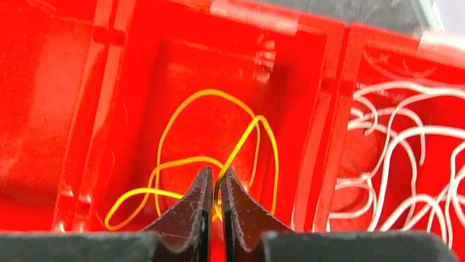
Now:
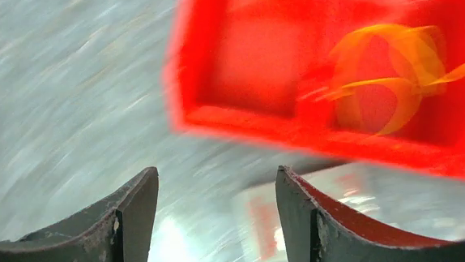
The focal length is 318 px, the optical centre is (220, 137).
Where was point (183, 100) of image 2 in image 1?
out of view
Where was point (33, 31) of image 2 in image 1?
out of view
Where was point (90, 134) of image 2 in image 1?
out of view
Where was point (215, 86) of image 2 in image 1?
hidden
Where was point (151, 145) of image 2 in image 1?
out of view
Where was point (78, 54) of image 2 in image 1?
out of view
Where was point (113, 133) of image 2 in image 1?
out of view
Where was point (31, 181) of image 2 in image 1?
out of view
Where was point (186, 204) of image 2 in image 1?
out of view
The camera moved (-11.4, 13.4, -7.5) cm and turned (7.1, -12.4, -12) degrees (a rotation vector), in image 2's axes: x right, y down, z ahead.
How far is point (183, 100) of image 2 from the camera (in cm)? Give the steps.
In image 1: out of view, so can't triangulate
Estimated depth: about 28.6 cm
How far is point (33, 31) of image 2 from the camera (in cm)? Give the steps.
In image 1: out of view, so can't triangulate
Estimated depth: about 37.8 cm
